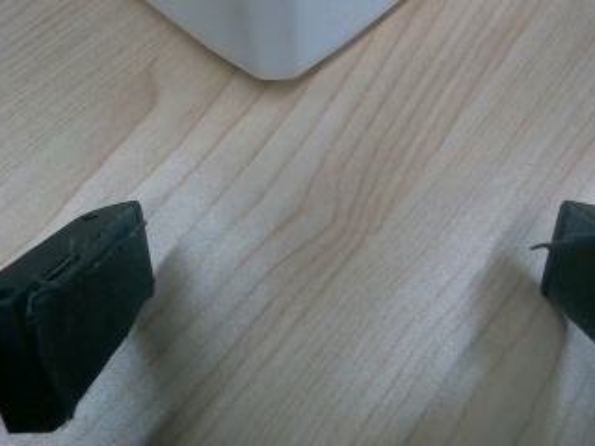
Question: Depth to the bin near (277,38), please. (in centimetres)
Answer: 10.9 centimetres

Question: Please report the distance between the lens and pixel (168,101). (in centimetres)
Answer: 12.6 centimetres

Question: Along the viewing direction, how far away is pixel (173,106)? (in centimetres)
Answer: 12.6 centimetres

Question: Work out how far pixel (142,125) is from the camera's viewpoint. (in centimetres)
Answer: 12.3 centimetres

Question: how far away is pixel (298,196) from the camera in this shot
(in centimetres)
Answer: 11.2 centimetres

